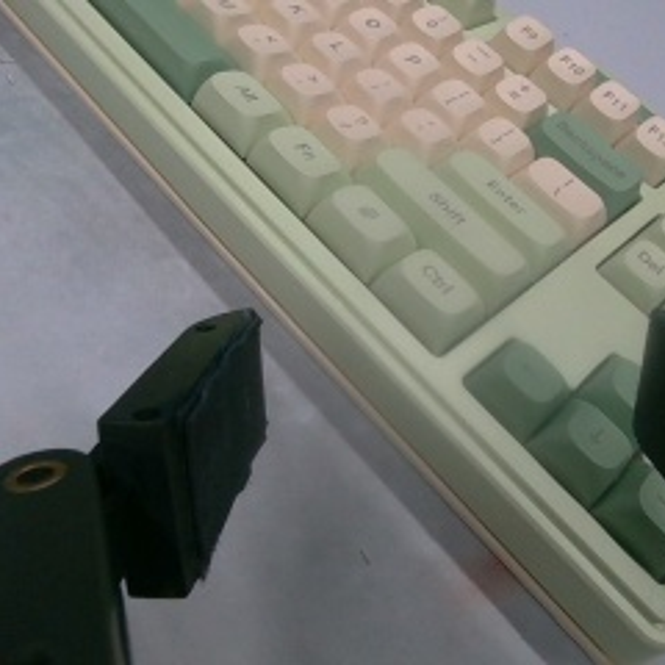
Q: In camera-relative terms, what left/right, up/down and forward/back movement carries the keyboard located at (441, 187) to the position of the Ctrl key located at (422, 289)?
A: 6 millimetres left, 28 millimetres down, 20 millimetres back
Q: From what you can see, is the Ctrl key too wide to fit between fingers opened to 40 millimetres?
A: no
